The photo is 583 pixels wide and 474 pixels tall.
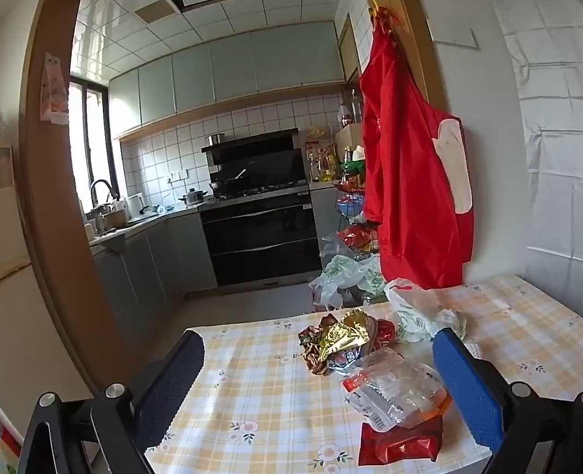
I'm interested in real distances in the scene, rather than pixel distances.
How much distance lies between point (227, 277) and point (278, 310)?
2.106 feet

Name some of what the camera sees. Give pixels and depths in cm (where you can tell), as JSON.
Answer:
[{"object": "yellow checked cloth", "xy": [243, 404], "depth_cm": 53.4}, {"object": "clear plastic clamshell package", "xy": [398, 388]}, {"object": "red foil packet", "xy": [400, 445], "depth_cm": 32.5}, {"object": "red apron", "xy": [409, 174], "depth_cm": 75.1}]

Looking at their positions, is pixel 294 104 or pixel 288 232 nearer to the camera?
pixel 288 232

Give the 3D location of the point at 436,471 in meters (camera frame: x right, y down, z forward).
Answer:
(0.218, 0.367, 0.281)

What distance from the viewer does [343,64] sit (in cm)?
210.4

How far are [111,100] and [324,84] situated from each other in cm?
212.1

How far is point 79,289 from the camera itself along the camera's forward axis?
3.258ft

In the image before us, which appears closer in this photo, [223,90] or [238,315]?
[238,315]

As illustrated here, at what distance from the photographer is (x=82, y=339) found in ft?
3.09

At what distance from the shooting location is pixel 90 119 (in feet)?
6.77

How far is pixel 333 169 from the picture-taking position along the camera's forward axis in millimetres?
2257

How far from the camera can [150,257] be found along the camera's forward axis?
188.9cm

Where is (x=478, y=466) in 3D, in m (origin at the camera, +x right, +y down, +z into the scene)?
(0.316, 0.402, 0.284)

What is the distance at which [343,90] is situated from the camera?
7.723 ft

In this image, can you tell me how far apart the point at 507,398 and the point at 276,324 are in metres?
0.84

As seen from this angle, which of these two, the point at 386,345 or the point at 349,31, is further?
the point at 349,31

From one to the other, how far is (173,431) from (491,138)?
1.19m

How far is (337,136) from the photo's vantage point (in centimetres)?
240.0
